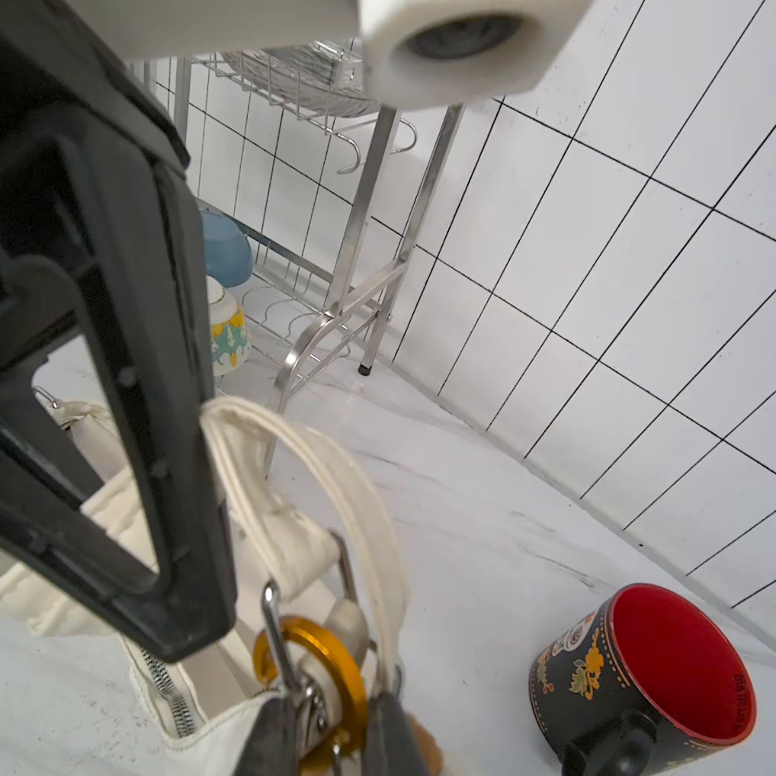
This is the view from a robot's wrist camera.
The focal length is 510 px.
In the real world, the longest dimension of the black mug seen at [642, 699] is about 15 cm.
